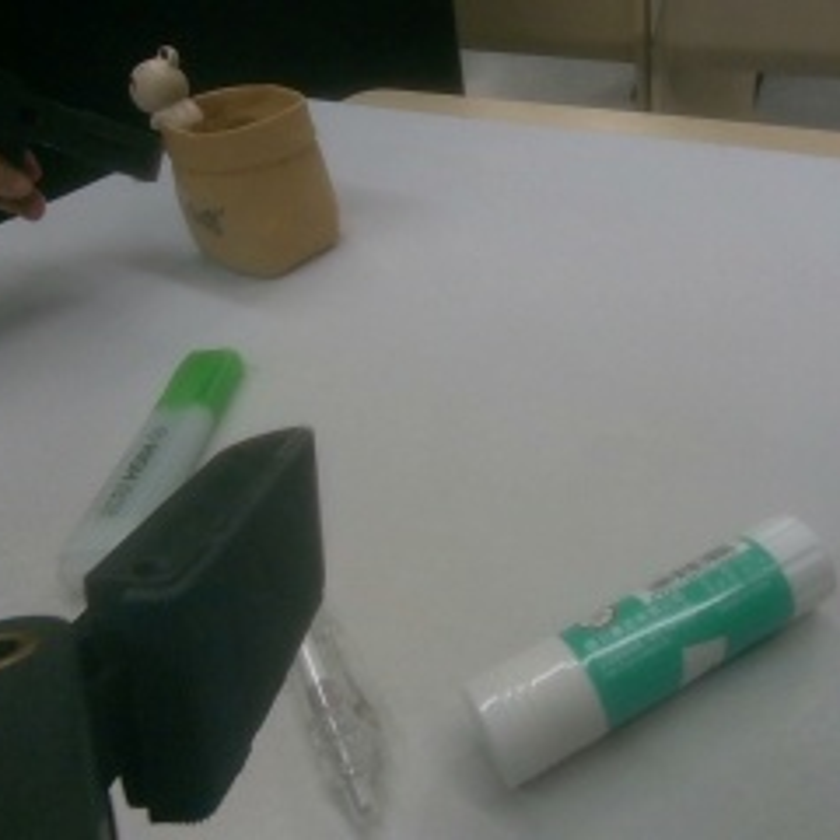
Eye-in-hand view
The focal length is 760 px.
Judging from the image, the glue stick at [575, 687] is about 95 mm long.
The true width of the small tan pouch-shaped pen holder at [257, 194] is 75 mm.
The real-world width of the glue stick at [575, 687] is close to 24 mm.
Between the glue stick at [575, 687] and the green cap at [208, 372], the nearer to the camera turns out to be the glue stick.
